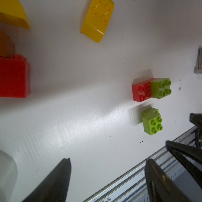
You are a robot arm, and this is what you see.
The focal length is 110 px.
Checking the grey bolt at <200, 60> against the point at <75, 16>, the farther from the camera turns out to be the grey bolt at <200, 60>.
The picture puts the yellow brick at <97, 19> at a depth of 159 millimetres.
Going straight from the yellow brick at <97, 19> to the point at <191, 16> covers 255 millimetres.
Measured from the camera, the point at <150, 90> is 218 millimetres away.
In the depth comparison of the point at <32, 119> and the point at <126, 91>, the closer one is the point at <32, 119>.
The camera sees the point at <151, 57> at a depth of 228 millimetres.
